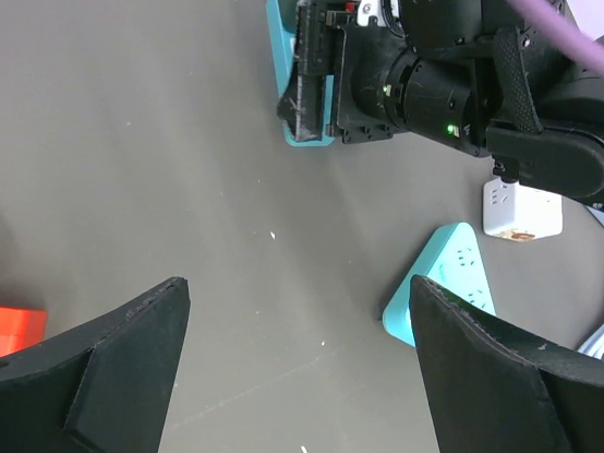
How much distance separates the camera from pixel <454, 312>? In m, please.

about 0.106 meters

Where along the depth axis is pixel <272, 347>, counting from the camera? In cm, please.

about 36.6 centimeters

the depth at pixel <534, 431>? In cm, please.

about 6.9 centimeters

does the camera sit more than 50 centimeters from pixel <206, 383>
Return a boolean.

false

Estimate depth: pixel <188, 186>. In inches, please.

about 14.6 inches

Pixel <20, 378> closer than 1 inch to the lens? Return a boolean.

false

